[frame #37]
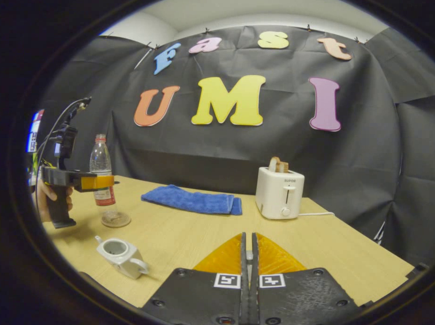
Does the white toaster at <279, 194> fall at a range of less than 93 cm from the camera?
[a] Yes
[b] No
a
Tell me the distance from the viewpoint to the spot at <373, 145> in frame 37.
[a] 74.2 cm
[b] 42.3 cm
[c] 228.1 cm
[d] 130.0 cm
b
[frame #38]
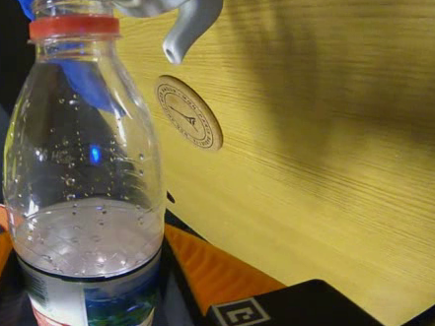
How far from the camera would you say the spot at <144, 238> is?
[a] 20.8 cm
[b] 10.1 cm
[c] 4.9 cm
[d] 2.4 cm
b
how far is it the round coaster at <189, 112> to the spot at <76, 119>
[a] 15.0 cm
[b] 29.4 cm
b
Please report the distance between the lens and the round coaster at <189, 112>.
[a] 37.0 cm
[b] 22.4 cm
a
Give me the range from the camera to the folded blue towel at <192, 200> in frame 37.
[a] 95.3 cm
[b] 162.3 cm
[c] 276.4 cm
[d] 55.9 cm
d
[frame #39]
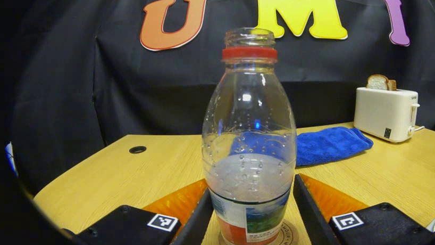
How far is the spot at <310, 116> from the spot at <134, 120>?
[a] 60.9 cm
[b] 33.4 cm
a
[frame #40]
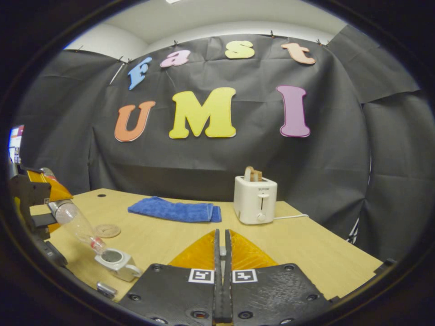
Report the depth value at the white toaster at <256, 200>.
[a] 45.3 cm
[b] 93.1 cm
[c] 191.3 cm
a
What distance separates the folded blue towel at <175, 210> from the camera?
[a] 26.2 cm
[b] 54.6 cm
b
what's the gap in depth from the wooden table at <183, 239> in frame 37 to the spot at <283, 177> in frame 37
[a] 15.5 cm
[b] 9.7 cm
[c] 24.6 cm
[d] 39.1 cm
b
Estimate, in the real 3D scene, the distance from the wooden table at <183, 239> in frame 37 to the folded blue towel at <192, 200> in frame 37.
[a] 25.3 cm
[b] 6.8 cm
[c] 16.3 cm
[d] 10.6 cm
a
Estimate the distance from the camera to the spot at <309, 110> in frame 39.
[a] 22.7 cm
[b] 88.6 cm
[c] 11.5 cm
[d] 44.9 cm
d
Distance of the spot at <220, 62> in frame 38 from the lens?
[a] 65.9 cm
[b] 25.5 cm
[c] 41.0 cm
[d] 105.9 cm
b
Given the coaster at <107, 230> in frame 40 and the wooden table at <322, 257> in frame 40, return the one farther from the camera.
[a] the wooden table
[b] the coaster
b
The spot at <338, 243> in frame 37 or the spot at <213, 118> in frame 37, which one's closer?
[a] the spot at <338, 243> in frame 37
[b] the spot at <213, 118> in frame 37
a
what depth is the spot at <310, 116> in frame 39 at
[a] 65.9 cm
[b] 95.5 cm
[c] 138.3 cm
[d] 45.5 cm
d
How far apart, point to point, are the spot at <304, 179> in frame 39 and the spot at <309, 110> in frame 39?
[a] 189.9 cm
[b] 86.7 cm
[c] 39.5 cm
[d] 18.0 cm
c
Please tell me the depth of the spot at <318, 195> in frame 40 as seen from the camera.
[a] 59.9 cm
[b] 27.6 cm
a
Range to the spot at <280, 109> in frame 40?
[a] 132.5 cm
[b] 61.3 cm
b
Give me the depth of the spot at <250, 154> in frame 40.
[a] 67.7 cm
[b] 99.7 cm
a
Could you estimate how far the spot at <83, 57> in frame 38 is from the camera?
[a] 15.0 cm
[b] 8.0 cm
b
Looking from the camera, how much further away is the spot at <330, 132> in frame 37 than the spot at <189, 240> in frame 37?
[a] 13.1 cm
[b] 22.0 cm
b
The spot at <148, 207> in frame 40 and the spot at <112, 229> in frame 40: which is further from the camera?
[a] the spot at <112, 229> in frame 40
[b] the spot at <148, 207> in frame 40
b
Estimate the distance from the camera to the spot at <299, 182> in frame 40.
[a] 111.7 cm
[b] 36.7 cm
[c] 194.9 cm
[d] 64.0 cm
d
